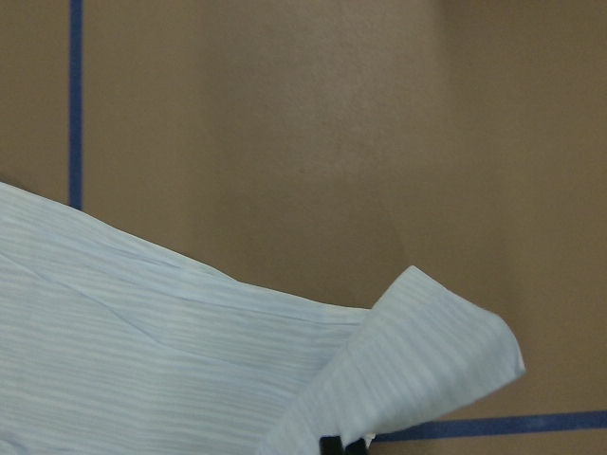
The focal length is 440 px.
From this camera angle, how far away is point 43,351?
28.5 cm

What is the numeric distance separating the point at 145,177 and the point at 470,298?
229mm

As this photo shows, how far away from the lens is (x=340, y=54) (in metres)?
0.303

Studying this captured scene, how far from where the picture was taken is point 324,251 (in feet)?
0.936

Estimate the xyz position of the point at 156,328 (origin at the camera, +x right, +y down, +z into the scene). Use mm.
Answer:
(-95, 66, 283)

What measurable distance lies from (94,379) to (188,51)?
9.08 inches

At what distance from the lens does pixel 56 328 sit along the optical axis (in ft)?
0.940

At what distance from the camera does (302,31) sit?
307mm

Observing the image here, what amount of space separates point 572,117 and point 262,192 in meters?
0.209

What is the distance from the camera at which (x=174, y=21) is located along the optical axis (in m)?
0.316

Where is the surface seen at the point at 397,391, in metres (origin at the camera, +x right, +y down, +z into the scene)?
(0.048, 0.085, 0.225)

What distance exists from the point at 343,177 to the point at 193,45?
0.144 meters

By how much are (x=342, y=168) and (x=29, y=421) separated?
260 millimetres

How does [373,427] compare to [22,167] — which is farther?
[22,167]

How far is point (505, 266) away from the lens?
275 millimetres

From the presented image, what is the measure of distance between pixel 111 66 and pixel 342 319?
0.241 metres

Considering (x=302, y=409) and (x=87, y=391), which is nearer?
(x=302, y=409)

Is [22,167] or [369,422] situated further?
[22,167]

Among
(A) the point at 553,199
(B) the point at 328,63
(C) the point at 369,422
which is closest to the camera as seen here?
(C) the point at 369,422

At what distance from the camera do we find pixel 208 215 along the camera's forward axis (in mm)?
294

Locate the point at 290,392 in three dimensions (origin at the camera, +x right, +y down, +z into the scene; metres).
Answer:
(-0.009, 0.103, 0.270)

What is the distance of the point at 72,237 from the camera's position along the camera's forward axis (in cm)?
29.6

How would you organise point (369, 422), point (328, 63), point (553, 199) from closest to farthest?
1. point (369, 422)
2. point (553, 199)
3. point (328, 63)
